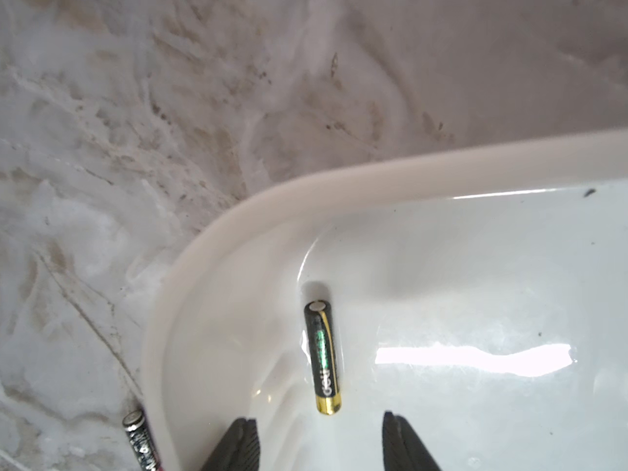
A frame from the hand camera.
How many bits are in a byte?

Eight

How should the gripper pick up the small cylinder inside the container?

Gently, across its narrow sides

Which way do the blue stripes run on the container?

It has no stripes; it's plain white

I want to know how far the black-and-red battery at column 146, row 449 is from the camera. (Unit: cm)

Approximately 17.2 centimetres.

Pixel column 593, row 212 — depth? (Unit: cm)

Approximately 9.8 centimetres.

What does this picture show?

A black and gold battery lies in a shiny white tray on a marbled surface, with another battery partly visible outside it and dark gripper tips at the bottom edge.

